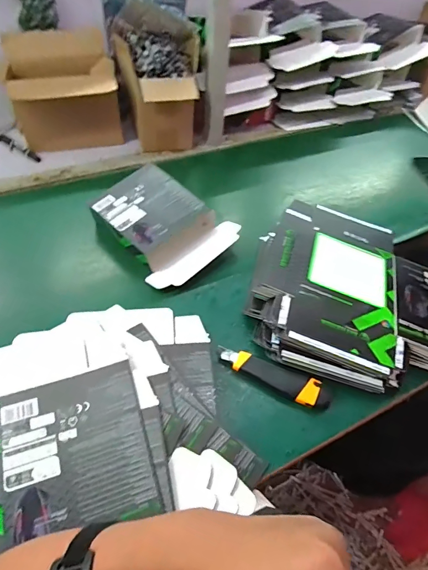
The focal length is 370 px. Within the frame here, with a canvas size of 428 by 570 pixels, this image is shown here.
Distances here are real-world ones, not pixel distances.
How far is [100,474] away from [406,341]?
1.449 ft

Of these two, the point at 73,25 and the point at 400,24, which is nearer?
the point at 73,25

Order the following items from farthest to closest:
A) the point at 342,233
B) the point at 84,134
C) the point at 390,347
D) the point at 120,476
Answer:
1. the point at 84,134
2. the point at 342,233
3. the point at 390,347
4. the point at 120,476

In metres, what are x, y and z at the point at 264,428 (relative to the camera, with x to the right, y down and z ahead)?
(0.069, 0.199, 0.518)

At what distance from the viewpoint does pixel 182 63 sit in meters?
0.853

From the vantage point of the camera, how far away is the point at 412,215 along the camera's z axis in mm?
819

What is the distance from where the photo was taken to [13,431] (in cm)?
42.3

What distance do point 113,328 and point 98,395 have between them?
103mm

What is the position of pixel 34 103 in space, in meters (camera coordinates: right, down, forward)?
(-0.424, -0.429, 0.883)

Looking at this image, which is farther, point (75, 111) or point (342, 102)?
point (342, 102)

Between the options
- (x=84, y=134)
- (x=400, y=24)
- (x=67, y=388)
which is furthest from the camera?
(x=400, y=24)

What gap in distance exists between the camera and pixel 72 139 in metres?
1.005

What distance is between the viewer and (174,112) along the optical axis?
89.1cm

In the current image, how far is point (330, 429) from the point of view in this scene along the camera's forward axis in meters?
0.521

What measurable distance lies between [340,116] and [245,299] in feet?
2.655

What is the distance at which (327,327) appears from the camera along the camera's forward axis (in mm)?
533

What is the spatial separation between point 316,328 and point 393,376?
128 mm

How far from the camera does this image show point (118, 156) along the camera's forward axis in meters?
0.914

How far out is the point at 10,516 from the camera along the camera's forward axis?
38.0cm

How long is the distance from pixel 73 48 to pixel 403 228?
0.890 meters

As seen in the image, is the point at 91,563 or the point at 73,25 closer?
the point at 91,563

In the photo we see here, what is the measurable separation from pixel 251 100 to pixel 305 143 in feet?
0.708

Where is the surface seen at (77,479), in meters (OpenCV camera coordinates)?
(-0.147, 0.209, 0.402)
